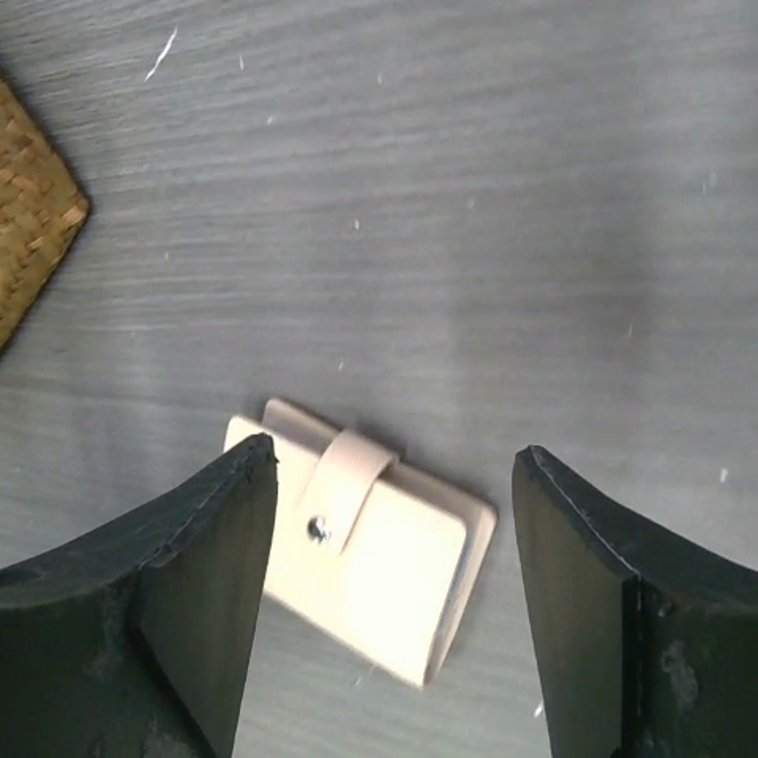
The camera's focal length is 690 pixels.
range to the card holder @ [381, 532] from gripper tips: 98 mm
